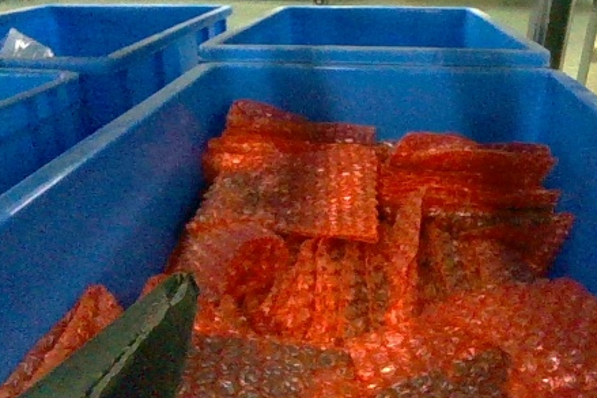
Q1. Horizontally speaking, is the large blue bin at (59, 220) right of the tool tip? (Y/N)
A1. N.

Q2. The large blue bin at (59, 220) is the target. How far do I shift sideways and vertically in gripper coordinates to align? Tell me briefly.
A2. Shift 16.3 cm left and 9.0 cm down.

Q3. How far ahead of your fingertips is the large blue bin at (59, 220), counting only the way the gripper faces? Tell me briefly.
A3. 14.3 cm in the pointing direction.

